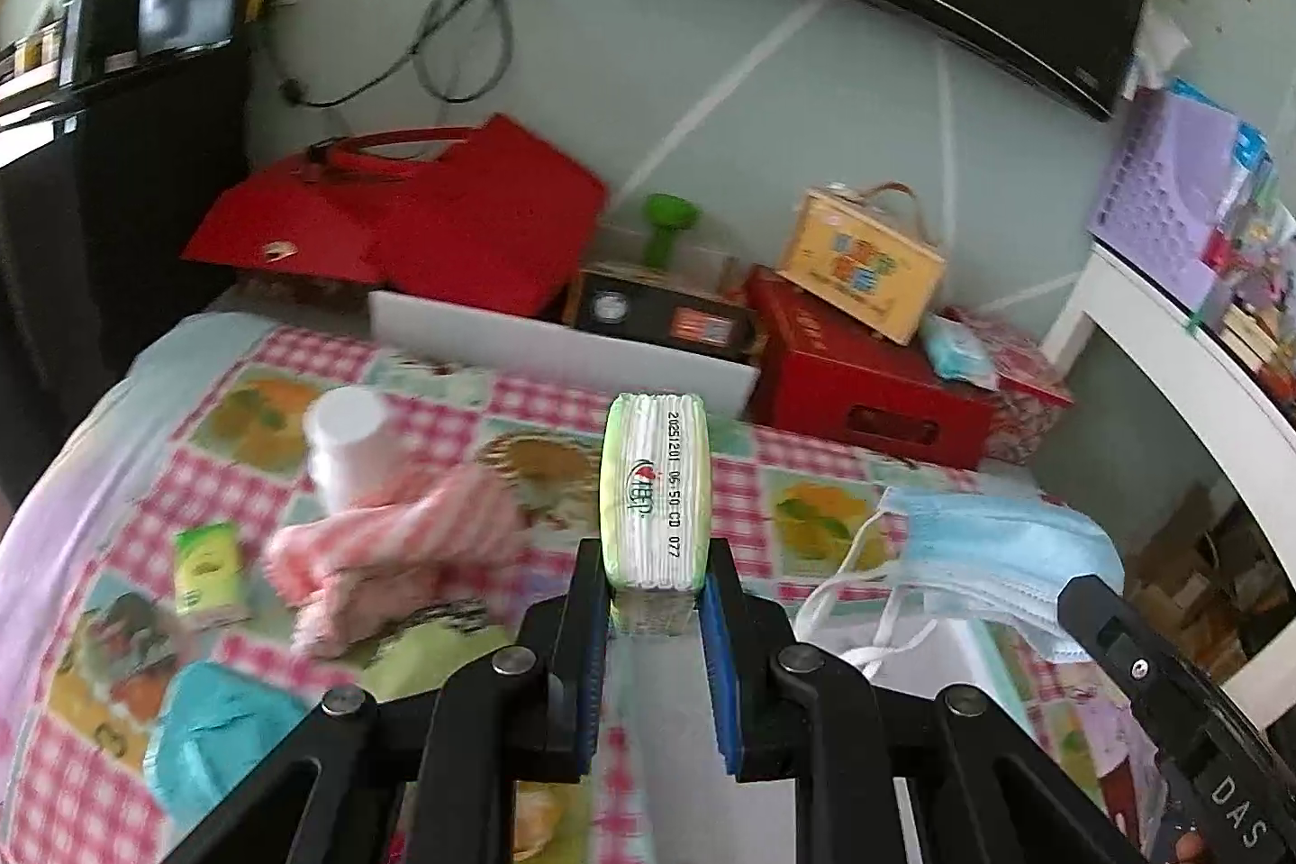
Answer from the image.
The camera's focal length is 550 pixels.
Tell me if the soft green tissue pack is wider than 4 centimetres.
no
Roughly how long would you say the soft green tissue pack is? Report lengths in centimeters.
approximately 5.3 centimetres
